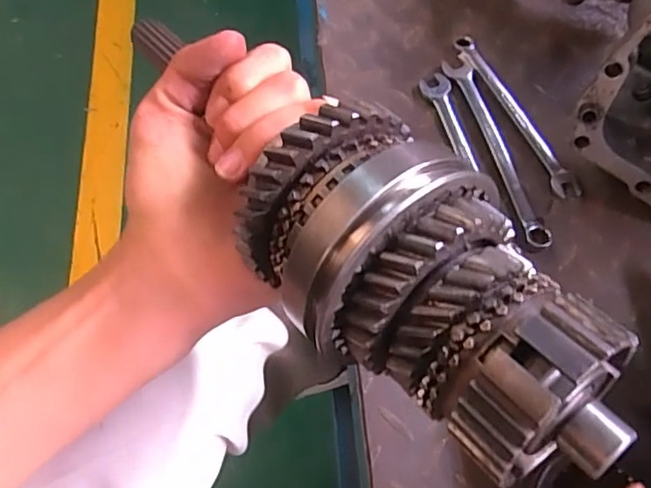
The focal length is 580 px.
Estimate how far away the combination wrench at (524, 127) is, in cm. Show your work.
Edge pixels: (460, 37), (569, 193)
Actual size across the line of sight ~ 14.4 cm
Size in the image = sqrt((569 - 460)**2 + (193 - 37)**2) = 190 px
Depth = focal length * actual size / size in the image = 580 * 14.4 / 190 = 44.0 cm
